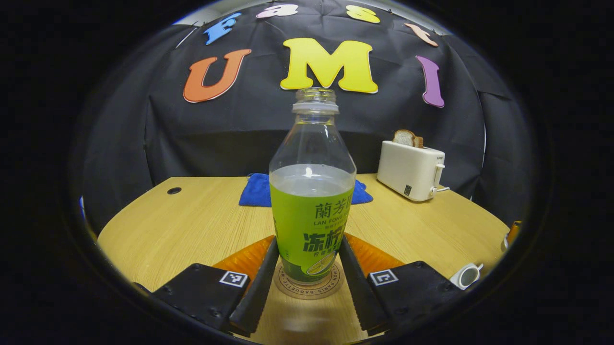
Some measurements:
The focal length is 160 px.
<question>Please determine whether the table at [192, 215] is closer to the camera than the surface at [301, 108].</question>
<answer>no</answer>
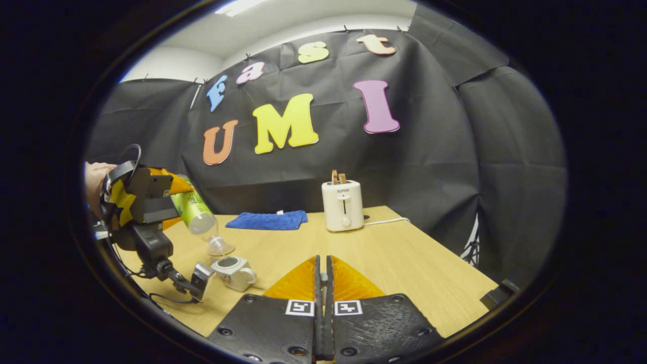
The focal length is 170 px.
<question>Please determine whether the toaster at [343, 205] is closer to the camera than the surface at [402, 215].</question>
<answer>yes</answer>
